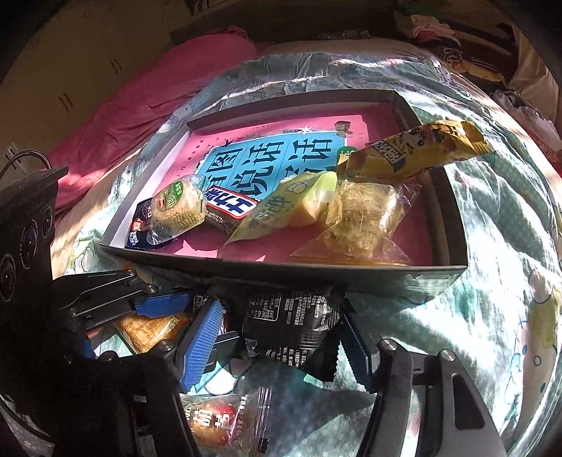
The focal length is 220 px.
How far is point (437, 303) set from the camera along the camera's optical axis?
3.91 inches

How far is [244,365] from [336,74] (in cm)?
51.6

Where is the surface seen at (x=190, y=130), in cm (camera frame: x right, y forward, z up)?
(-14.0, 28.8, 18.3)

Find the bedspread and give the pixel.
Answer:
[492, 316]

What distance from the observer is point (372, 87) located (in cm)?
27.8

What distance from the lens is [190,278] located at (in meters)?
0.146

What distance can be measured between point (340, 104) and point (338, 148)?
88 millimetres

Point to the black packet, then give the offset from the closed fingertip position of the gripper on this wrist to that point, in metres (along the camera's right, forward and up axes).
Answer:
(288, 316), offset (0.004, -0.027, 0.002)

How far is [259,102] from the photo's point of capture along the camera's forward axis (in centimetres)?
23.9

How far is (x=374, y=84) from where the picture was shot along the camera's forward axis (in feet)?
0.936

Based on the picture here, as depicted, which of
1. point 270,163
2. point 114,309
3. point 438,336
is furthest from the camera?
point 270,163

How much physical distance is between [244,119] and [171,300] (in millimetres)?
253

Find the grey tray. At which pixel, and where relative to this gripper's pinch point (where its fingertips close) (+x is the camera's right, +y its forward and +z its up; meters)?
[281, 271], offset (0.000, -0.025, 0.024)

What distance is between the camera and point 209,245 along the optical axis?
162mm

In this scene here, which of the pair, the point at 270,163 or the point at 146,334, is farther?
the point at 270,163

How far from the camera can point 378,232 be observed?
0.099 m

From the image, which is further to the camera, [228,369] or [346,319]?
[228,369]

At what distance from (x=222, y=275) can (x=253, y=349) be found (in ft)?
0.160

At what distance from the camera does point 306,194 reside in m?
0.115

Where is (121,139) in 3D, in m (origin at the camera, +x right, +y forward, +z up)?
(-0.452, 0.441, 0.305)
